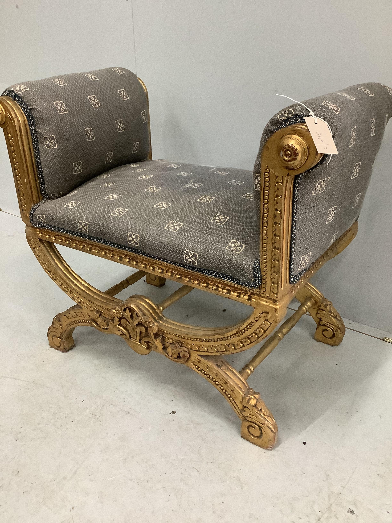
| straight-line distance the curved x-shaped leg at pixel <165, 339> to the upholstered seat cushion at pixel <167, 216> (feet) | 0.9 |
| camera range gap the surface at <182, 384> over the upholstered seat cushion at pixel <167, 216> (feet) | 0.7 |
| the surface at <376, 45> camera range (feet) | 5.0 |
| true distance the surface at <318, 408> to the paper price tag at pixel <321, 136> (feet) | 2.2 |
